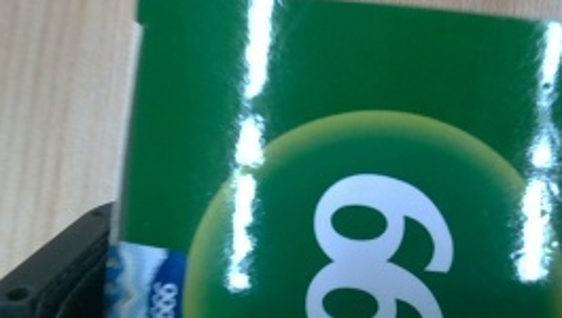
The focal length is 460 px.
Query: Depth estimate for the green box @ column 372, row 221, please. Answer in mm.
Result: About 68 mm.
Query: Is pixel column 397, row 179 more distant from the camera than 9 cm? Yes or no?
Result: No.
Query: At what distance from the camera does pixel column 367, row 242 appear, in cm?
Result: About 6.8 cm.
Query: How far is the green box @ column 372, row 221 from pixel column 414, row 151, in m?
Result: About 0.012 m.
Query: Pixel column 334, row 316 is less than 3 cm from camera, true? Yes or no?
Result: No.
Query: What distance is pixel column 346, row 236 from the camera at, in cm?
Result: About 6.8 cm.
